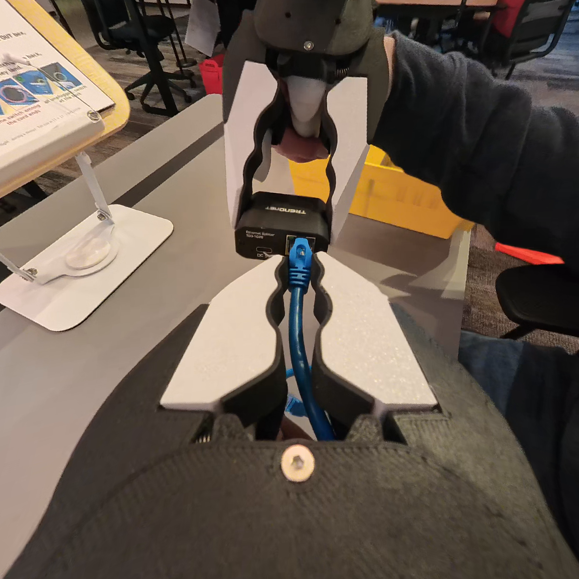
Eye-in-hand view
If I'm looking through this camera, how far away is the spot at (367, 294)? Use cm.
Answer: 9.7 cm or so.
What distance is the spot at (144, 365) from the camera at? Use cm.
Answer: Its depth is about 7.5 cm.
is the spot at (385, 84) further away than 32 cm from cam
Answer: nope
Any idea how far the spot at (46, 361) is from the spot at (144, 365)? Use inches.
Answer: Somewhere around 14.6 in.
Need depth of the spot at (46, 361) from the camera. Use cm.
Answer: Estimated at 33.8 cm.
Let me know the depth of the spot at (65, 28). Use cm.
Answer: About 230.8 cm.
